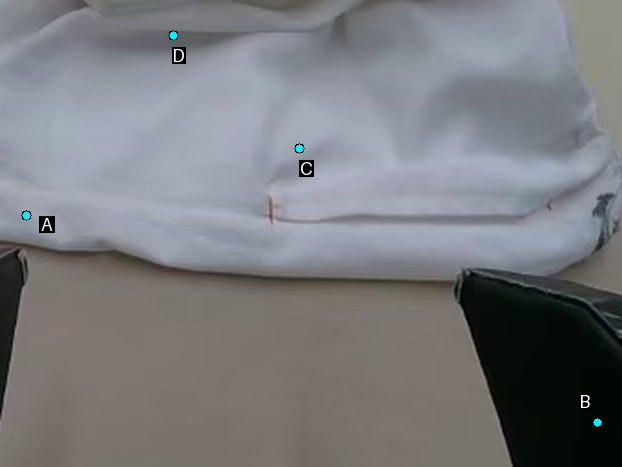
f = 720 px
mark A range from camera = 212 mm.
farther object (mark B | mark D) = Mark D.
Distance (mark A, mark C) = 109 mm.
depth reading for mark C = 278 mm.
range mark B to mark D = 238 mm.
